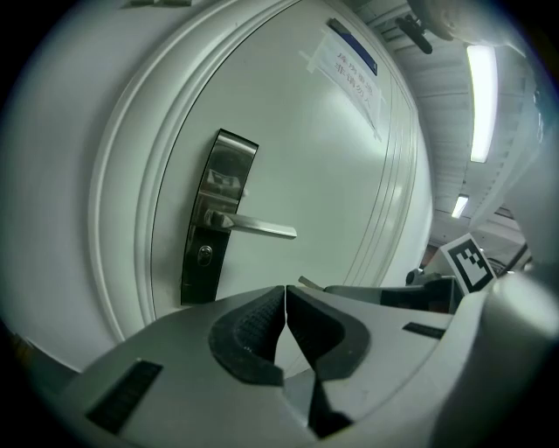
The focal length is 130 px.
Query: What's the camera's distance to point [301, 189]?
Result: ~27.1 cm
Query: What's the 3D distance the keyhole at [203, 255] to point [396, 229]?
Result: ~86.9 cm
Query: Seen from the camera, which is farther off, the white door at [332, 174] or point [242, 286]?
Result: the white door at [332, 174]
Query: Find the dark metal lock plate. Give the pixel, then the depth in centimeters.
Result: [201, 273], 20.6 cm
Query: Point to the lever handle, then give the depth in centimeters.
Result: [261, 228], 17.6 cm
